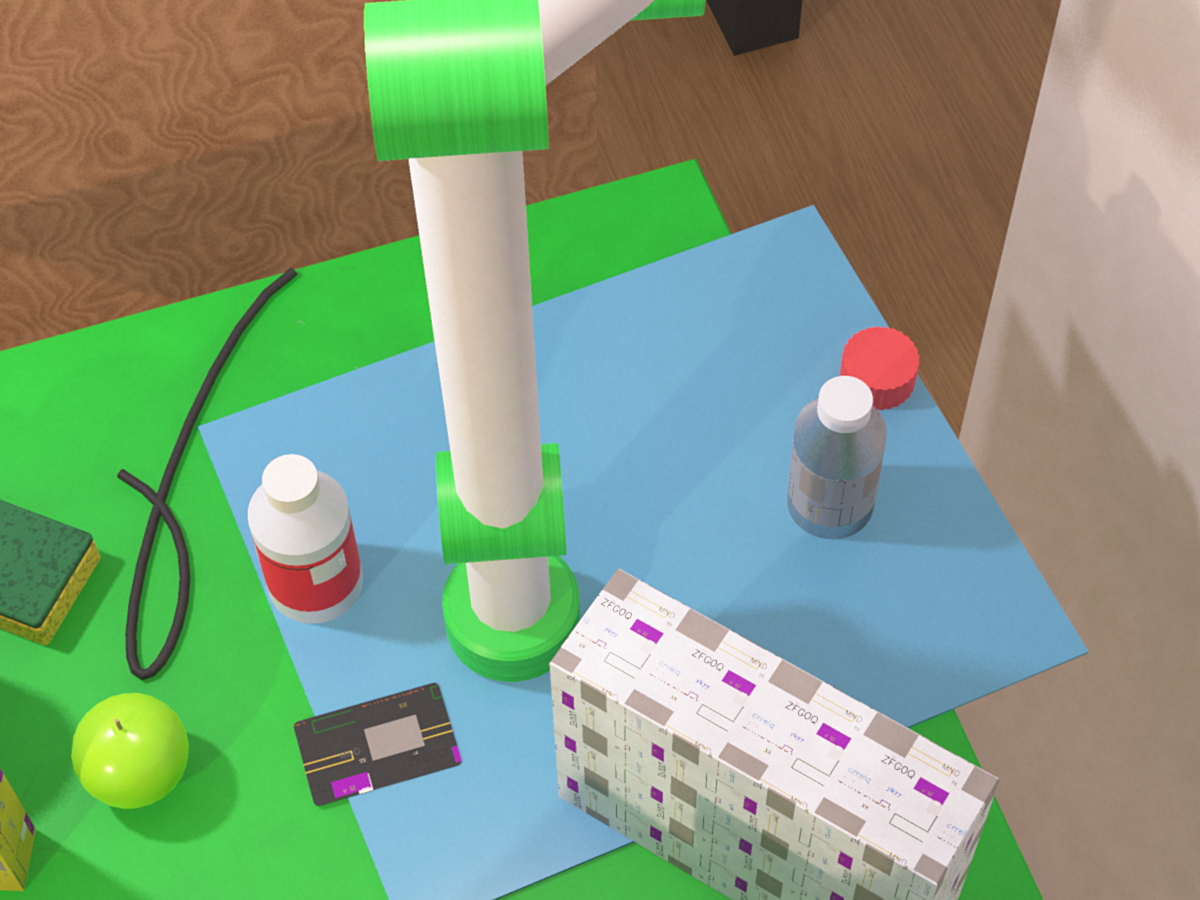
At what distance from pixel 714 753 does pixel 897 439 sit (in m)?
0.35

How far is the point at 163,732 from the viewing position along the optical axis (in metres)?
1.23

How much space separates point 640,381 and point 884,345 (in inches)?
6.02

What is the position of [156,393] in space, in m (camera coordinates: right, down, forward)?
(-0.278, -0.035, 1.404)

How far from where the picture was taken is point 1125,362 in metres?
1.58

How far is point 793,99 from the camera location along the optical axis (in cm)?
273.5

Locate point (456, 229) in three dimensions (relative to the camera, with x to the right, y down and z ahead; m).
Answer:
(-0.058, -0.089, 0.910)

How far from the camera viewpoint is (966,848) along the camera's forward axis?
1.10m

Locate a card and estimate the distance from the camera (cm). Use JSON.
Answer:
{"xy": [376, 744], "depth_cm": 127.2}

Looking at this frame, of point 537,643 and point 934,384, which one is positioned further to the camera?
point 934,384

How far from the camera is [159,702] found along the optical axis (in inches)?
48.90

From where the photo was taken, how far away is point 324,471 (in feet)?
4.49

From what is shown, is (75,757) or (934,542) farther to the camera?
(934,542)

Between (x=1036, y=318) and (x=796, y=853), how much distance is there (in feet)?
2.34

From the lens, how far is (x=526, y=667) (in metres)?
1.27

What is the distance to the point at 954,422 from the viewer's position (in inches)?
97.91

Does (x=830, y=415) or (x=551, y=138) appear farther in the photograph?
(x=551, y=138)

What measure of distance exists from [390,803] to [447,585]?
12.8 cm
